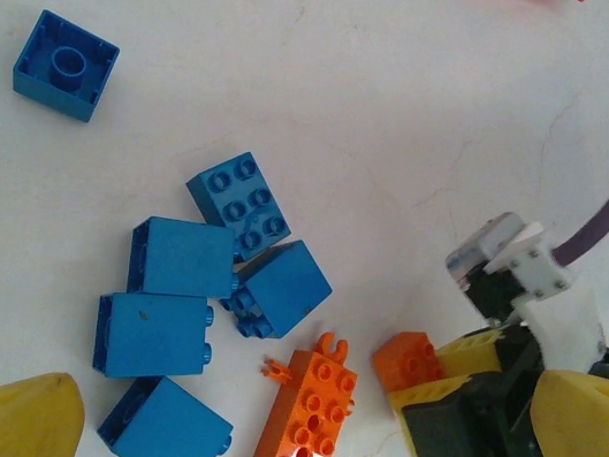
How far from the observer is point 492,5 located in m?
0.42

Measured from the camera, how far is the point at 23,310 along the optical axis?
18.1cm

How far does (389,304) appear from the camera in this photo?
290mm

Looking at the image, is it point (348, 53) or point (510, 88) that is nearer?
point (348, 53)

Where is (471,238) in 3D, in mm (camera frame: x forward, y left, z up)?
(199, -73, -5)

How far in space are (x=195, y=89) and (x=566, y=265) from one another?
0.644ft

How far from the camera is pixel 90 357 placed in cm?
19.2

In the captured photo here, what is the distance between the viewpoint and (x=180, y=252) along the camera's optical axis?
0.619ft

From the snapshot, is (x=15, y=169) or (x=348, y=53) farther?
(x=348, y=53)

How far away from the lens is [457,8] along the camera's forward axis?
15.22 inches

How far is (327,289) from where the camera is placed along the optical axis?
0.745 ft

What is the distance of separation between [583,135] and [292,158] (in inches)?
14.55

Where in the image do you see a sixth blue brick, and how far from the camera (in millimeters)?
[66,63], 191 millimeters

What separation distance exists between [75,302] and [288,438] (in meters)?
0.12

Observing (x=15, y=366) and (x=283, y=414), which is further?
(x=283, y=414)

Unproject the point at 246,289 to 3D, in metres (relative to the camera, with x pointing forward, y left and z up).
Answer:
(0.204, 0.026, -0.027)

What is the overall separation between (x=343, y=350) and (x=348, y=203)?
91 mm

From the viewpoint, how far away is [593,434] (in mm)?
75
